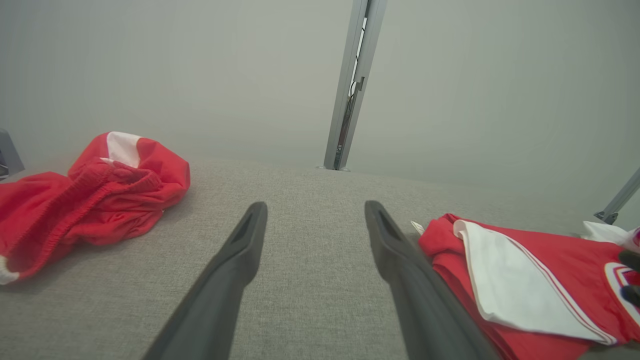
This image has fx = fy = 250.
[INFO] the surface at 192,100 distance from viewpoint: 0.604 metres.
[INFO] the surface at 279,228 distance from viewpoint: 0.268 metres.
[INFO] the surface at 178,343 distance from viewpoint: 0.052 metres.
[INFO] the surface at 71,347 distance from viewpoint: 0.145 metres.
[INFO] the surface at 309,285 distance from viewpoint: 0.214 metres.
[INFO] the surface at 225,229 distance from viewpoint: 0.252 metres.
